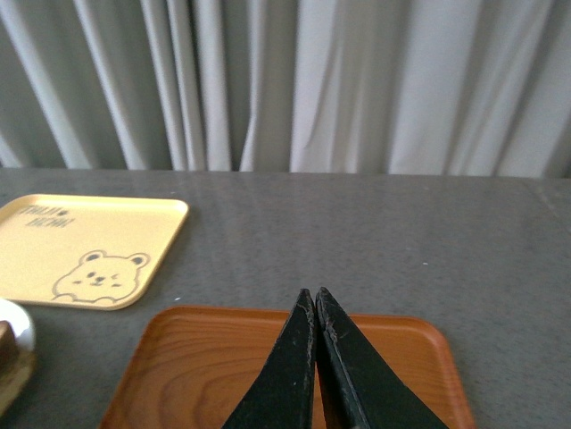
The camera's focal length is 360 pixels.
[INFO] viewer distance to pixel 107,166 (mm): 728
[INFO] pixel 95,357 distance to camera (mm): 353
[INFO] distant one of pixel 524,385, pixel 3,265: pixel 3,265
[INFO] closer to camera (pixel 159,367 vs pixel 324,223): pixel 159,367
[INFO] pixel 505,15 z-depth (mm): 485
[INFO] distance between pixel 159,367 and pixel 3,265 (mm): 294
